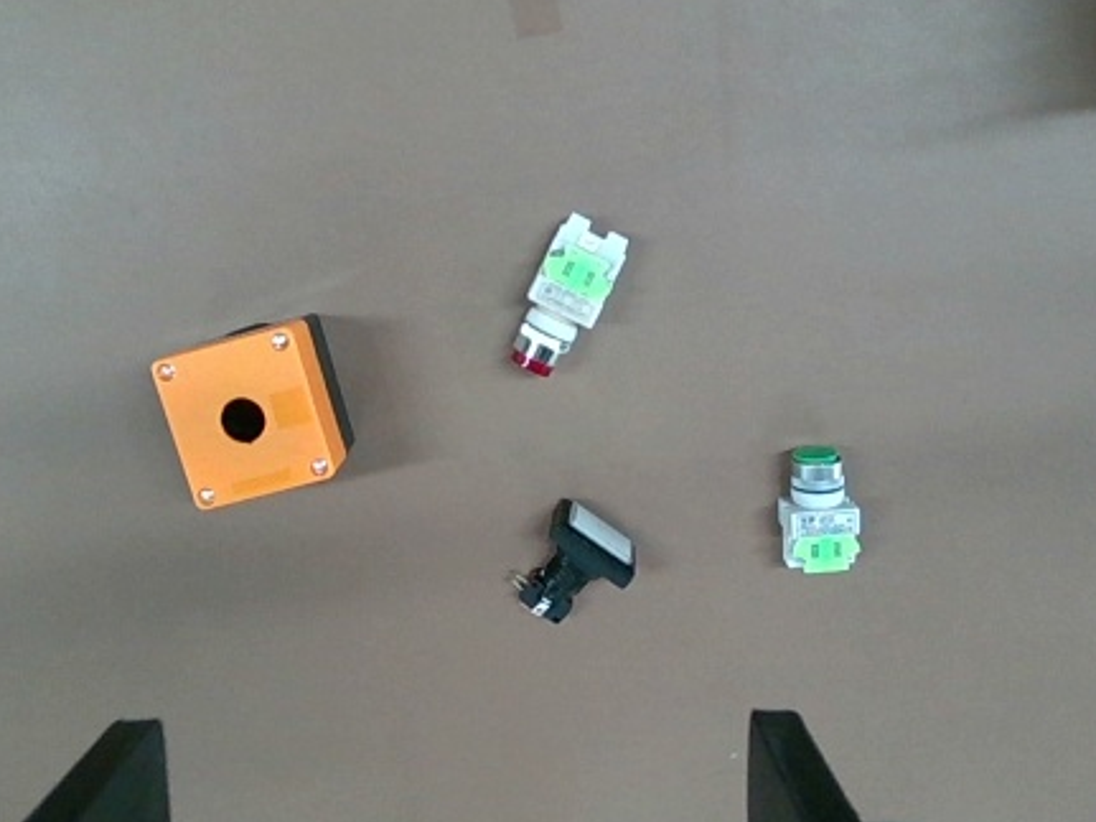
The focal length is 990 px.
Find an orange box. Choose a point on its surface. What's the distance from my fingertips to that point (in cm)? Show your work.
Where the fingertips would meet: at (465, 737), depth ~ 16.4 cm
Orange box: at (255, 411), depth ~ 48.5 cm
Forward = object depth - fingertip depth = 48.5 - 16.4 = 32.1 cm
Right of the fingertips ~ -12.3 cm
Down from the fingertips ~ -4.0 cm
Distance = sqrt(forward**2 + right**2 + down**2) = sqrt(32.1**2 + (-12.3)**2 + (-4.0)**2) = 34.6 cm
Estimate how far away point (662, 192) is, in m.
0.520
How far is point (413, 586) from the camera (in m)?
0.557
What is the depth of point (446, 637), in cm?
56.3
